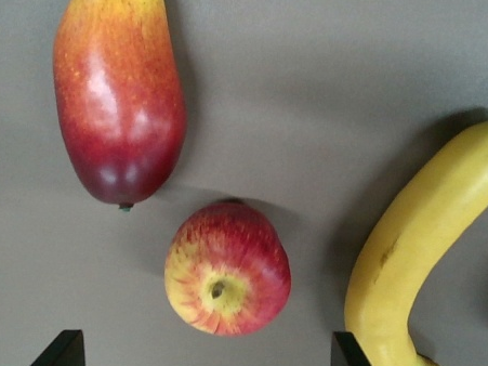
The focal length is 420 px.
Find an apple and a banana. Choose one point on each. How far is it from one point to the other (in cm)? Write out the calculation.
Apple: pixel (226, 261), depth ≈ 22.0 cm
Banana: pixel (470, 171), depth ≈ 22.1 cm
Gap in the image plane ≈ 13.7 cm
Depth gap = 22.1 − 22.0 = 0.1 cm
Total distance = √(gap in the image plane² + depth gap²) = √(13.7² + 0.1²) = 13.7 cm
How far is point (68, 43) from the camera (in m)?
0.197
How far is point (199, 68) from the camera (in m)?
0.247
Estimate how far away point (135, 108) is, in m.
0.203
